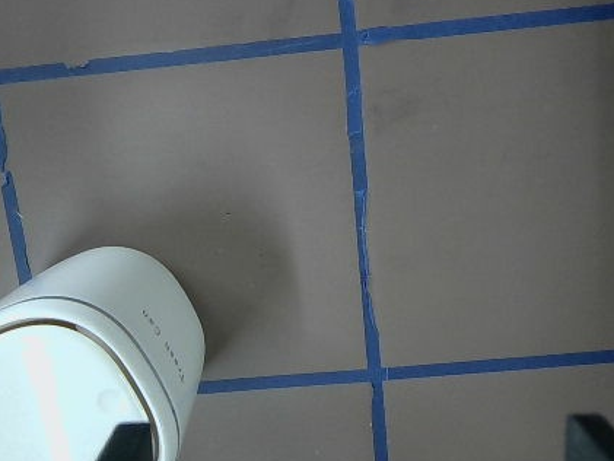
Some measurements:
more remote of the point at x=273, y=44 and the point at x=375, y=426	The point at x=375, y=426.
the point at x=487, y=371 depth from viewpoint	49.0 cm.
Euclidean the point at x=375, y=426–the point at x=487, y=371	9.1 cm.
